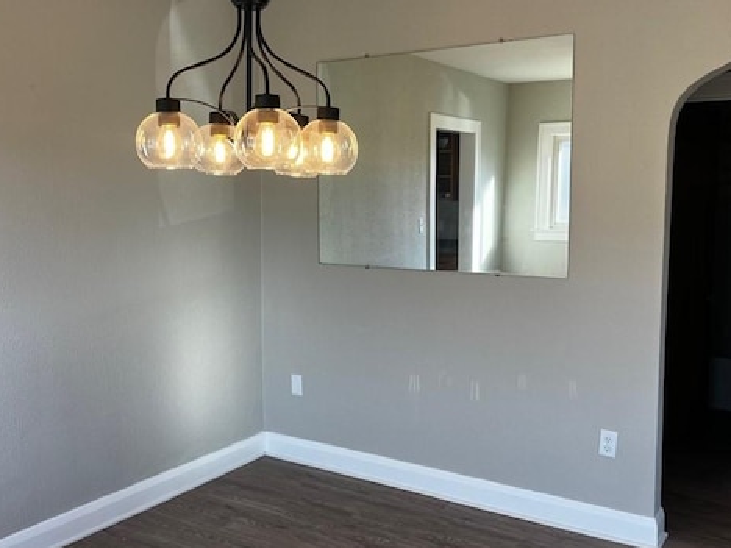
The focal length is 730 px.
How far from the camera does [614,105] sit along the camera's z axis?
2.94 meters

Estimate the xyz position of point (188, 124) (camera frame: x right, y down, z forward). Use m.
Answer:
(-0.46, -0.39, 1.89)

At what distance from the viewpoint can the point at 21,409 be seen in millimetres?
2845

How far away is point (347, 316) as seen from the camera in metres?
3.72

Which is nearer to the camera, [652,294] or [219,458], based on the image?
[652,294]

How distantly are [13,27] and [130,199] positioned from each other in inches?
32.2

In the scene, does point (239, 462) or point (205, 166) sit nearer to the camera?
point (205, 166)

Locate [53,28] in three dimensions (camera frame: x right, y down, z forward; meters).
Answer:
(-1.23, -0.96, 2.86)

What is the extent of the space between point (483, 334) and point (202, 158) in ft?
5.89

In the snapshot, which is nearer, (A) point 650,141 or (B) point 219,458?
(A) point 650,141

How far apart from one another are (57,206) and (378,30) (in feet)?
5.48

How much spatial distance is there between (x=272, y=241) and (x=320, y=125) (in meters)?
2.04

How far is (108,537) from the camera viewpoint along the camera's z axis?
10.2 ft

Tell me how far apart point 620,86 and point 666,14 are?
12.0 inches

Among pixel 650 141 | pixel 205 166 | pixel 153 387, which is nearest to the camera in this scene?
pixel 205 166

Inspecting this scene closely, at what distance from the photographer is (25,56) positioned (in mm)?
2772

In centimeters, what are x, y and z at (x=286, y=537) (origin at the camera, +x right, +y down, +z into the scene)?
(-33, 111, 310)

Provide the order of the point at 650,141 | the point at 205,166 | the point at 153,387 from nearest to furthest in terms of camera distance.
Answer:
the point at 205,166 < the point at 650,141 < the point at 153,387

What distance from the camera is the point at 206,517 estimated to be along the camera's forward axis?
3292 mm

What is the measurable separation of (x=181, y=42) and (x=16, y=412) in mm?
1776

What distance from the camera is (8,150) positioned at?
274 cm

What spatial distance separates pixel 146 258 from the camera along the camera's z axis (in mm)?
3298

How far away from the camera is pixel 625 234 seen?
2.96 meters
